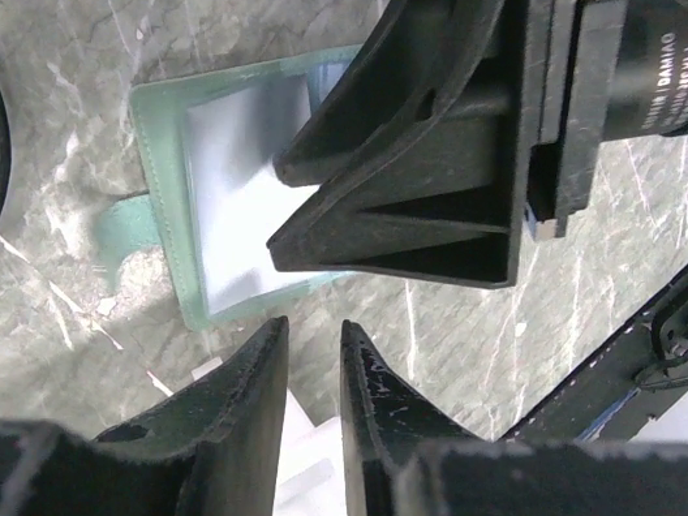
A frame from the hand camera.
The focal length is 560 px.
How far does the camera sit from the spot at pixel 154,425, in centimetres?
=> Approx. 7.8 centimetres
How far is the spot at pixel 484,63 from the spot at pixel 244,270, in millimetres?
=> Approx. 145 millimetres
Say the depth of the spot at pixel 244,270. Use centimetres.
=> Approx. 25.1 centimetres
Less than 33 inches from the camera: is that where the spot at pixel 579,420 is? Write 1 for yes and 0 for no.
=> 1
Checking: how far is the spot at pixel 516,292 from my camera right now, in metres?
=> Approx. 0.341 metres
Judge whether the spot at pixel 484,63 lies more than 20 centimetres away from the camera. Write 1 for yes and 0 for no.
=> 0
